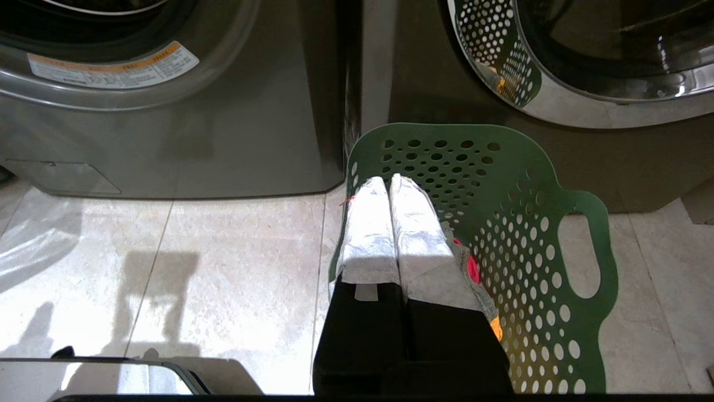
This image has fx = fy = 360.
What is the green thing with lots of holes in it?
It's a plastic laundry basket.
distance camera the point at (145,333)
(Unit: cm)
65.3 centimeters.
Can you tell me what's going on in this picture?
A gripper with white-wrapped fingers is reaching into a green laundry basket on a tiled floor, in front of two front-loading laundry machines.
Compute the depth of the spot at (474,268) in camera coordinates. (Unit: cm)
64.0 centimeters.
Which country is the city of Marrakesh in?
Morocco
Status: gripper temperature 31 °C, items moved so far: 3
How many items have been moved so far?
3 items have been moved so far.
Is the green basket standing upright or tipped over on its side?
Standing upright
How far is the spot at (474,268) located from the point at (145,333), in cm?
61.1 centimeters.
